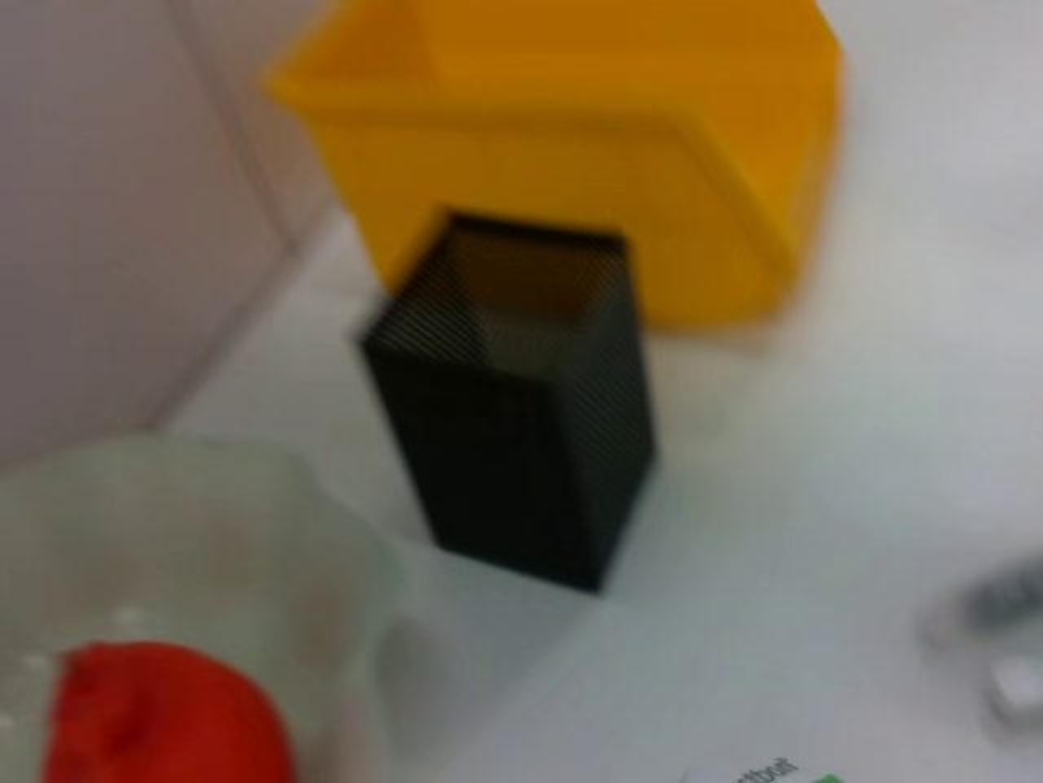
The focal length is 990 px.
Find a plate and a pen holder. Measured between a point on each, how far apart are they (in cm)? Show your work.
Plate: pixel (214, 522), depth ≈ 37.1 cm
Pen holder: pixel (522, 410), depth ≈ 29.3 cm
Gap across the image ≈ 12.2 cm
Depth gap = 37.1 − 29.3 = 7.8 cm
Distance = √(gap across the image² + depth gap²) = √(12.2² + 7.8²) = 14.5 cm
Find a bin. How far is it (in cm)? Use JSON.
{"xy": [571, 132], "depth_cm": 37.7}
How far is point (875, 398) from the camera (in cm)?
38.7
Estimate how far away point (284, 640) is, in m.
0.361
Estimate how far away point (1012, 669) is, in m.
0.307
